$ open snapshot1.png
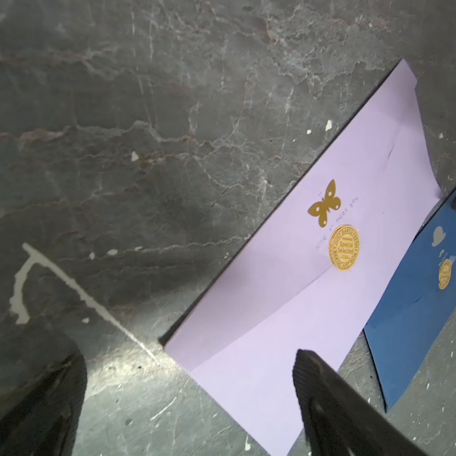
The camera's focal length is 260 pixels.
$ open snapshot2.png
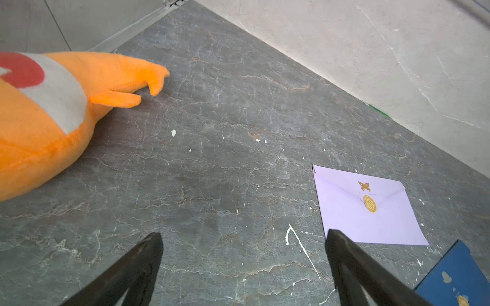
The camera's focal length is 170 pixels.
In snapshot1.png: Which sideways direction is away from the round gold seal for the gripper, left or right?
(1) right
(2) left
2

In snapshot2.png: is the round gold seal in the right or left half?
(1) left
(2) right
2

